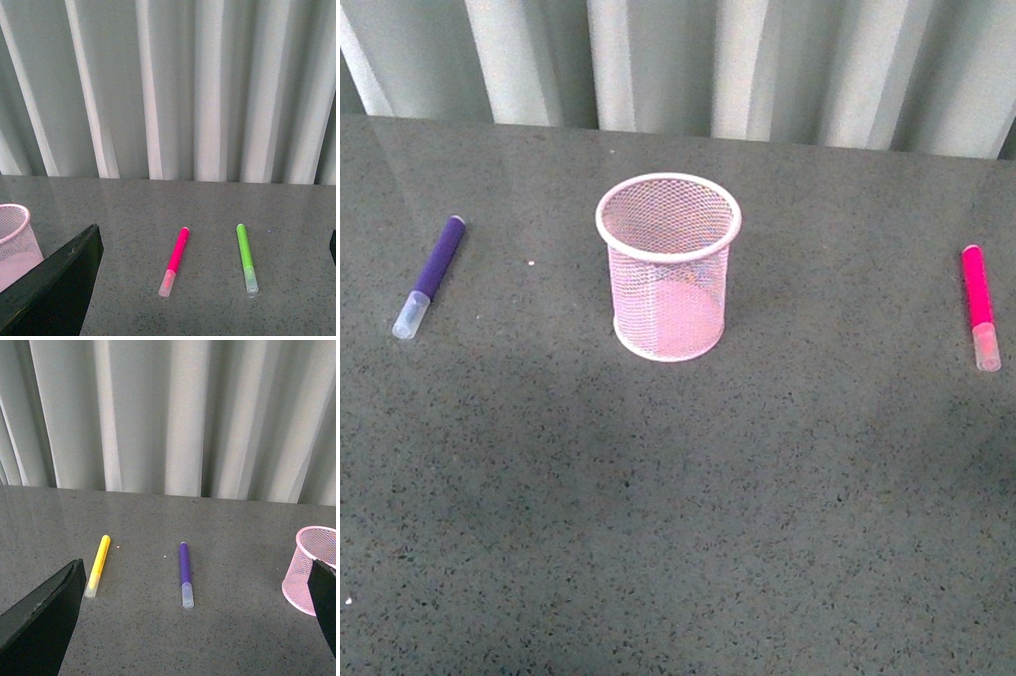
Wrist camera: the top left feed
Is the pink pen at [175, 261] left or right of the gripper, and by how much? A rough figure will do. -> Close to 3 centimetres to the left.
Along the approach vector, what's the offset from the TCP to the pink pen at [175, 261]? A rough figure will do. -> Approximately 22 centimetres.
